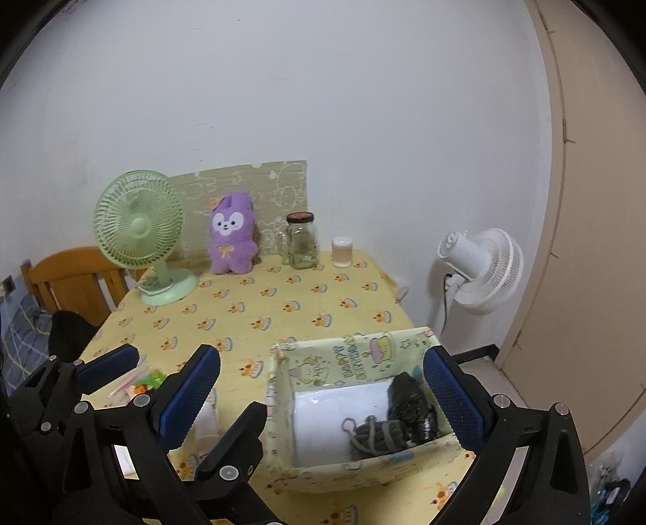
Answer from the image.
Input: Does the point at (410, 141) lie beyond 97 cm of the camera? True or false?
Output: False
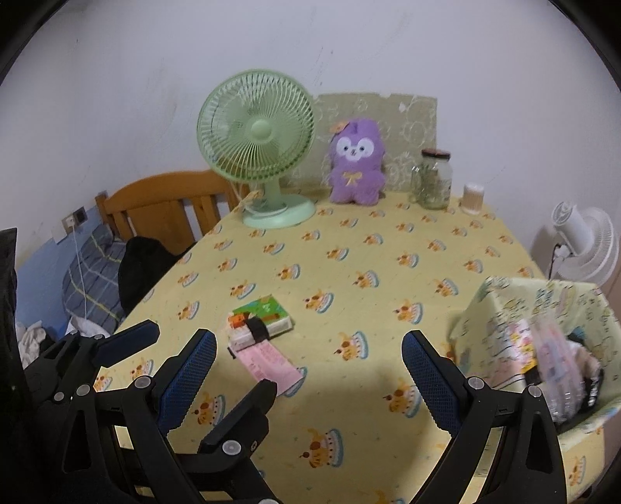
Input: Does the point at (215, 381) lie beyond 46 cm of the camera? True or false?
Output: False
